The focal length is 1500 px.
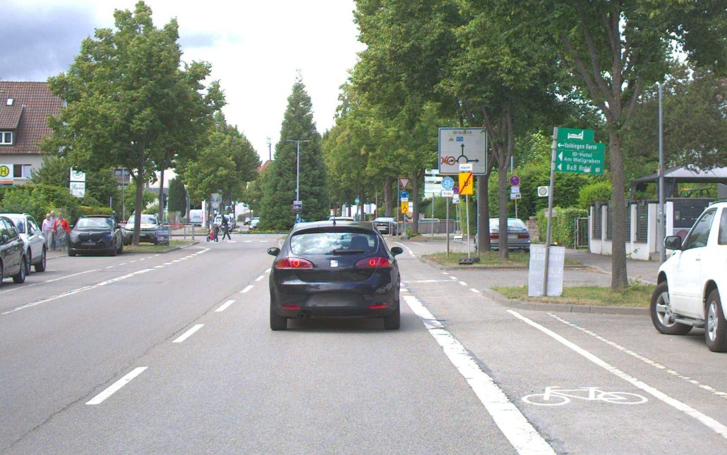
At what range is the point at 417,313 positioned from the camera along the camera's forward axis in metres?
23.3

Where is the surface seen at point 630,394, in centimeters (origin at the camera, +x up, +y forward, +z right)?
(-141, 1274, 227)

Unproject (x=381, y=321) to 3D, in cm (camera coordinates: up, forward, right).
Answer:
(-119, 1921, 23)

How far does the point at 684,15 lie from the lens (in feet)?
79.8

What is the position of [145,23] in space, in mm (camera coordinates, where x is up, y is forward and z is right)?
(9316, 68967, -10004)

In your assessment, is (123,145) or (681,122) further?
(123,145)

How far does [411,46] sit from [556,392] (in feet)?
99.8

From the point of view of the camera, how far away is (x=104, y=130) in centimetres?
6590

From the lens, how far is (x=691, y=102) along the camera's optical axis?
131ft

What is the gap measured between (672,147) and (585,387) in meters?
29.3

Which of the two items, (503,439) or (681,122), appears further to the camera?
(681,122)

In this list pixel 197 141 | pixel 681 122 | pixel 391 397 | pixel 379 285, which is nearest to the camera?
pixel 391 397

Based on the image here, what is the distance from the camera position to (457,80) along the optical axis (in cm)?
4250

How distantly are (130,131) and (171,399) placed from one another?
179 ft

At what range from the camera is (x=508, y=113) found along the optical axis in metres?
43.9

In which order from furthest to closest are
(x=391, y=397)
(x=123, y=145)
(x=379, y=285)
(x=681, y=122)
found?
(x=123, y=145) > (x=681, y=122) > (x=379, y=285) > (x=391, y=397)

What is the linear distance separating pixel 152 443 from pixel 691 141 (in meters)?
32.1

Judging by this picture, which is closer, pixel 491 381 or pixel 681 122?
pixel 491 381

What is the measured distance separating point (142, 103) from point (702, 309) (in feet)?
173

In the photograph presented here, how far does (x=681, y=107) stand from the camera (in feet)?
131

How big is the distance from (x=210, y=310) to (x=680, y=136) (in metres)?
20.1

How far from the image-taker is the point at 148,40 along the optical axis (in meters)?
67.8

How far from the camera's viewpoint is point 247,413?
37.9ft
